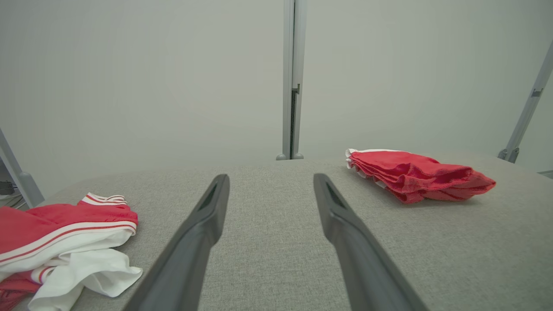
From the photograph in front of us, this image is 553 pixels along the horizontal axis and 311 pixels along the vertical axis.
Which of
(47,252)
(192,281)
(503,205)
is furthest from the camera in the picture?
(503,205)

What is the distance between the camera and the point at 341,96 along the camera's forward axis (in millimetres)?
793

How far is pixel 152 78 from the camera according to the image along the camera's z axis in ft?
2.217

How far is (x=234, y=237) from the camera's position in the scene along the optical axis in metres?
0.269

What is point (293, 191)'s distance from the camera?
0.363 m

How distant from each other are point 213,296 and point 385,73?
868 mm

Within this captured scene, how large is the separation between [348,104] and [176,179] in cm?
66.3

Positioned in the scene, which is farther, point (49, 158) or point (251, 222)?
point (49, 158)

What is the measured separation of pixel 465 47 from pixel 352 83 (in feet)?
1.491

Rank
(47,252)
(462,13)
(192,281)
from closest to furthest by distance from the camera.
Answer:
(192,281) < (47,252) < (462,13)

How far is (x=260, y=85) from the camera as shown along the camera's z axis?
29.05 inches

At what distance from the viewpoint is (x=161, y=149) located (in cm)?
78.2

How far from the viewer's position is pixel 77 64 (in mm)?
622

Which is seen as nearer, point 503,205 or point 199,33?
point 503,205

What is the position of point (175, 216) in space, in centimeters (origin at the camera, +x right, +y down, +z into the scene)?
(-14.8, 7.6, 30.7)

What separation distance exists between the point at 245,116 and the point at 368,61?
48.4cm

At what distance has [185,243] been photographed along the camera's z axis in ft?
0.213

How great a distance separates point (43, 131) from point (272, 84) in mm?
814

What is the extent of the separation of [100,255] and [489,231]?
0.480m

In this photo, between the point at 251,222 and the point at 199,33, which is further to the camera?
the point at 199,33

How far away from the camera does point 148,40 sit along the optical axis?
62.9 centimetres

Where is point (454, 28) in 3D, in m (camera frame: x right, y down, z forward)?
(0.644, -0.496, 0.725)

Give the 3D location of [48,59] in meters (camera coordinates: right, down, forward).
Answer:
(-0.704, -0.325, 0.601)
